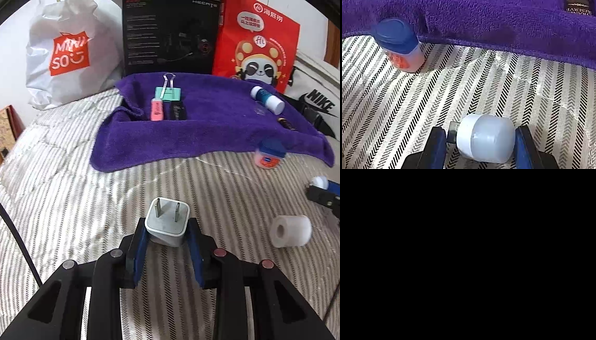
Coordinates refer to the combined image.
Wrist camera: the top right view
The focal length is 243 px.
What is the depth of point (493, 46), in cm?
16.8
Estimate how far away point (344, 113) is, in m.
0.15
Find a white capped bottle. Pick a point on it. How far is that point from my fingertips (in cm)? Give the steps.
Where the fingertips would meet: pixel (482, 139), depth: about 12.9 cm
White capped bottle: pixel (487, 138), depth: about 10.7 cm
Forward = object depth - fingertip depth = 10.7 - 12.9 = -2.2 cm
Right of the fingertips: about 0.2 cm
Down from the fingertips: about -0.7 cm
Straight-line distance = sqrt(forward^2 + right^2 + down^2) = sqrt((-2.2)^2 + 0.2^2 + (-0.7)^2) = 2.3 cm
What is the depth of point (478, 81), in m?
0.15
